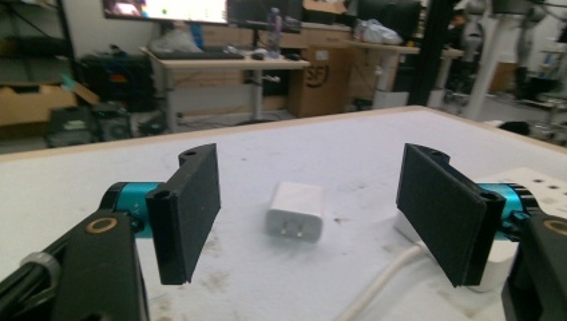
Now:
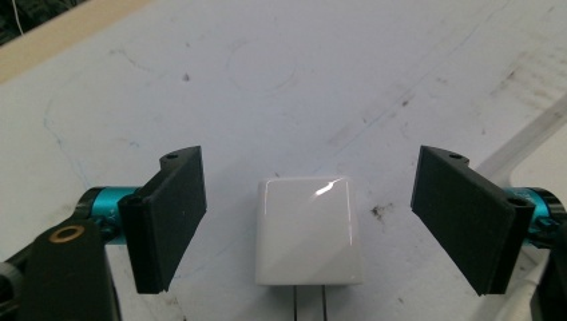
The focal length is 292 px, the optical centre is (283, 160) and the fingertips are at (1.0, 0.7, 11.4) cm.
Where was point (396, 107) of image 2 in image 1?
[356, 188]
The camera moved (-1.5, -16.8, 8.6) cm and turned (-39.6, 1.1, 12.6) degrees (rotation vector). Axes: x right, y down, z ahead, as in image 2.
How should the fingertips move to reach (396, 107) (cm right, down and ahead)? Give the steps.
Same point in image 1: (356, 188)
Lens distortion: small
With the camera's turn undone = (356, 188) rotated by (39.6, -1.1, -12.6) degrees = (345, -58)
Disparity in y = -58 - 107 = -165 px
Pixels from centre = -58 - 160 = -218 px
Depth = (focal length * move down - pixels from centre * move ahead) / disparity = (292 * (-16.8) - (-218) * 8.6) / (-165) = (-4905.6 - (-1874.8)) / (-165) = -3030.8 / (-165) = 18.4 cm
Right of the camera = (x - centre x) * depth / focal length = (396 - 283) * 18.4 / 292 = 7.1 cm
Down from the camera = (y - centre y) * depth / focal length = (107 - 160) * 18.4 / 292 = -3.3 cm
Offset = (right, down, depth) - fingertips = (7.1, -3.3, 18.4) - (1.0, 0.7, 11.4) = (6.1, -4.0, 7.0) cm
Between the fingers? no
